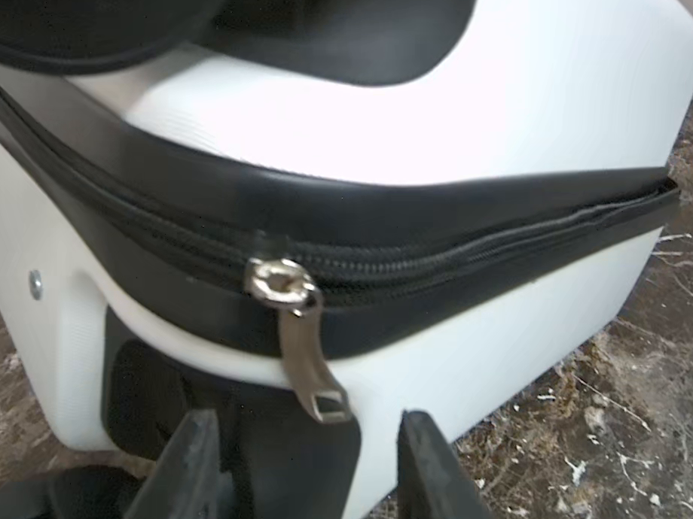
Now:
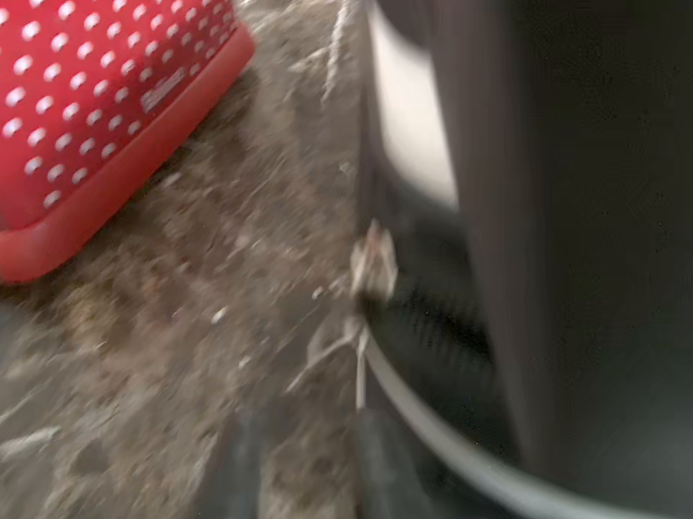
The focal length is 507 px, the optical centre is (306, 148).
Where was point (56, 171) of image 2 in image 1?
hidden
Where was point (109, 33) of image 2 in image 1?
hidden
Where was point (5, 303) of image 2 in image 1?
hidden
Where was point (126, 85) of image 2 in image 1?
hidden
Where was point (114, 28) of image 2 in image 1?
hidden
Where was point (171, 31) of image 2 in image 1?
hidden
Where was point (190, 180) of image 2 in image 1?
hidden
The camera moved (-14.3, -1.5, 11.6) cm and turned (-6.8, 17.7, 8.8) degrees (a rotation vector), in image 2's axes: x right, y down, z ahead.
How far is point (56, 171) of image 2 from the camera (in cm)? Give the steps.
Same point in image 1: hidden, so can't triangulate
Estimated depth ≈ 29.1 cm
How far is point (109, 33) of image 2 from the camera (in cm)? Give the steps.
Same point in image 1: hidden, so can't triangulate
Estimated depth ≈ 30.7 cm
